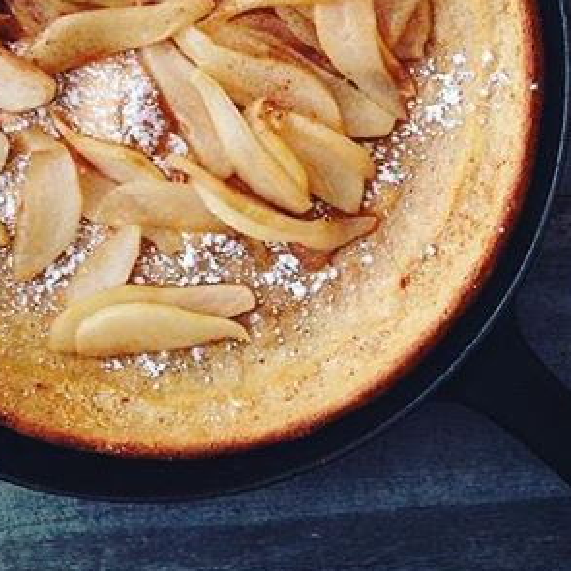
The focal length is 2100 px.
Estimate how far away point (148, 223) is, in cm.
69.3
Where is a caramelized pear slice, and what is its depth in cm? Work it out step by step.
Location: (151, 295)
Endpoints: (55, 320), (250, 291)
Apparent size = sqrt((250 - 55)**2 + (320 - 291)**2) = 197 px
Actual size ~ 6.5 cm
Depth = focal length * actual size / apparent size = 2100 * 6.5 / 197 = 69.3 cm
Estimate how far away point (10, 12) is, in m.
0.691
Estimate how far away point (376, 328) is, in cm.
69.8
